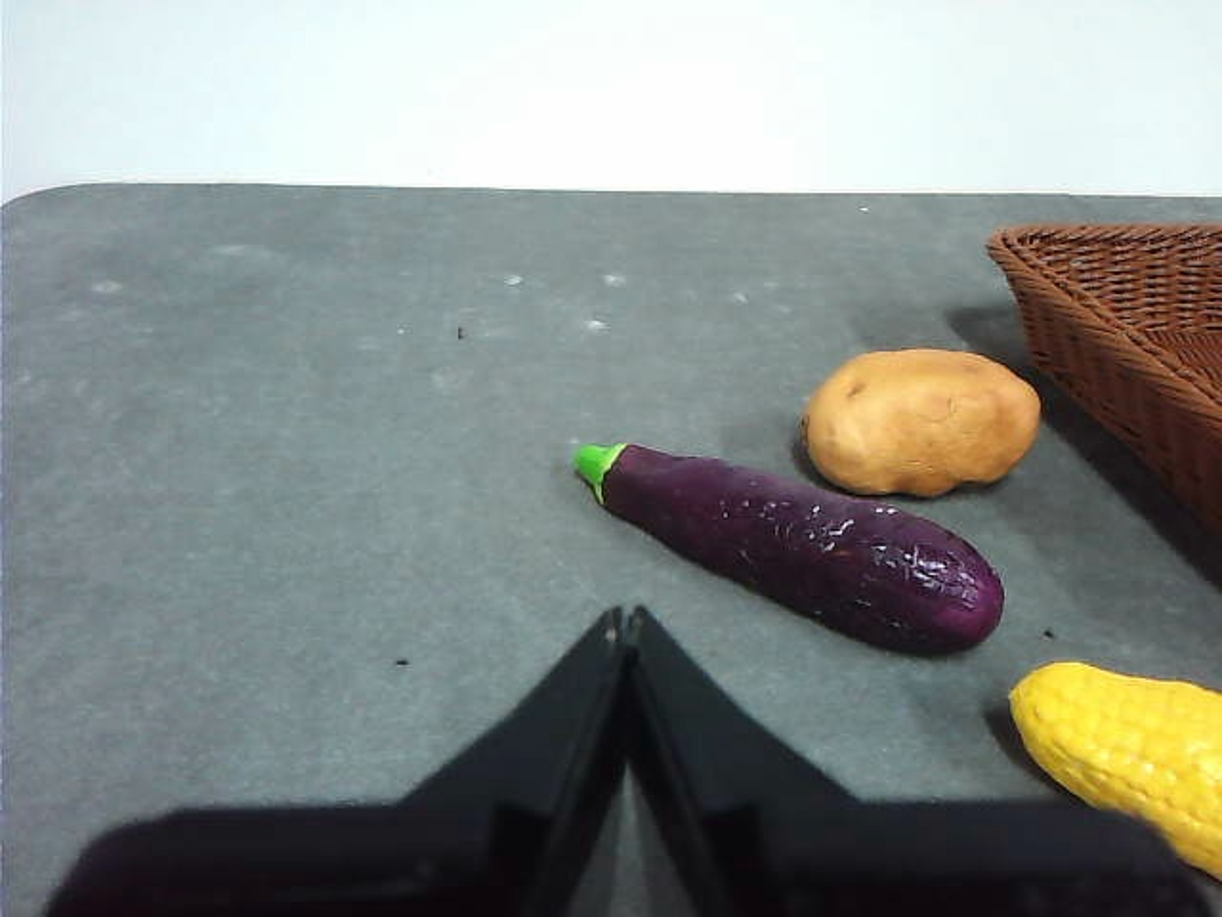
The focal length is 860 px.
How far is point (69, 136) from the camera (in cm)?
67.5
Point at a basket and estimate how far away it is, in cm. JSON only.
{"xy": [1110, 319], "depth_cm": 38.0}
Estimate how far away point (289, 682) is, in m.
0.273
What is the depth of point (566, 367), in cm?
46.1
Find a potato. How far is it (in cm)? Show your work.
Pixel: (923, 421)
Edge pixels: (802, 418), (1037, 426)
Size in the image = √((1037 − 802)² + (426 − 418)²) = 235 px
Actual size ≈ 9.3 cm
Depth = focal length × actual size ÷ size in the image = 860 × 9.3 ÷ 235 = 34.0 cm
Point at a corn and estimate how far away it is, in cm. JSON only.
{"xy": [1131, 744], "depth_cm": 22.3}
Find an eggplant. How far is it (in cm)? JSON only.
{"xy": [875, 572], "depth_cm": 27.8}
